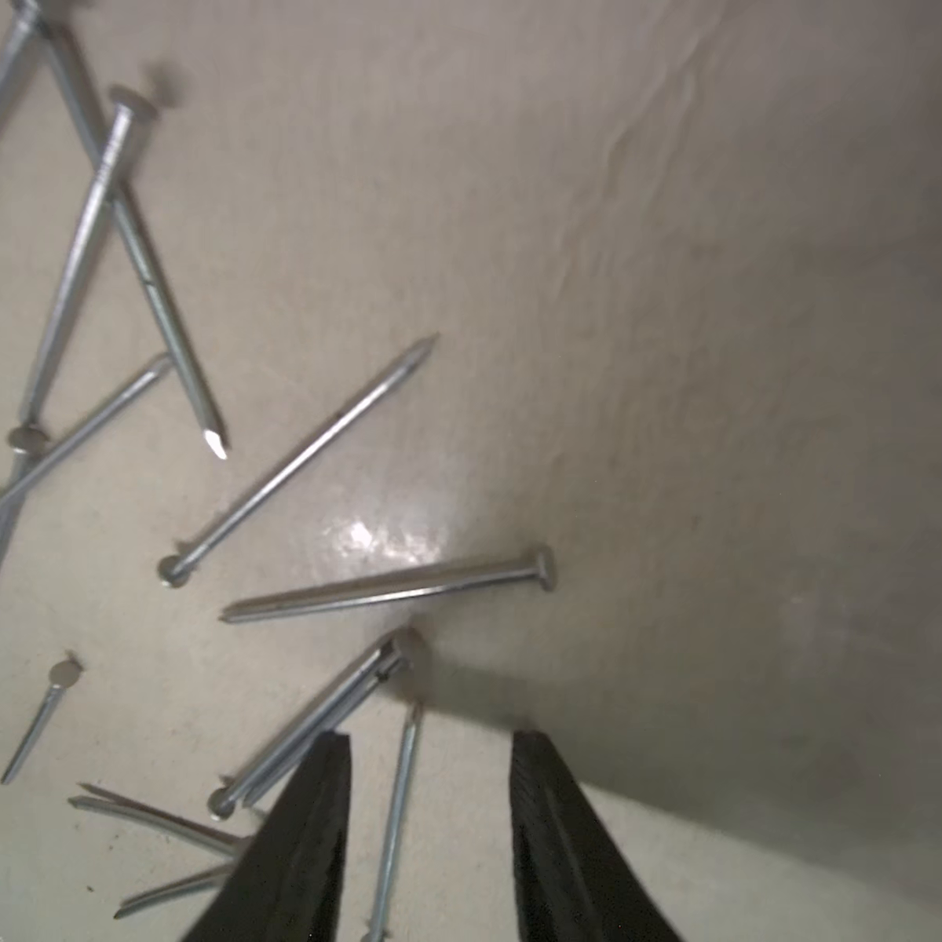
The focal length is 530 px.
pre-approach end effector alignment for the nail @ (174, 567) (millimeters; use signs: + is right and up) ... -57, 18
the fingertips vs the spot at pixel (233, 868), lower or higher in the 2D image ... higher
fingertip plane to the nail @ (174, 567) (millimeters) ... 32
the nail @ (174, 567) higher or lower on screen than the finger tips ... higher
